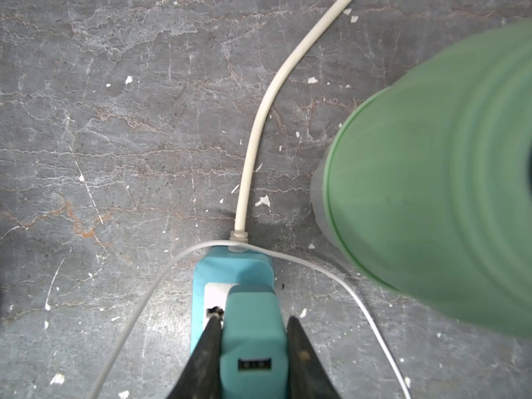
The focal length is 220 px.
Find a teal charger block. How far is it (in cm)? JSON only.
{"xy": [254, 359], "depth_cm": 7.1}
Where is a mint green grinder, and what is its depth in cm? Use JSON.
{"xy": [450, 183], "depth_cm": 5.3}
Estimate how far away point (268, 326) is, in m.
0.079
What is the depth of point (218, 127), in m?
0.163
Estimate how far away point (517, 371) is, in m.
0.153
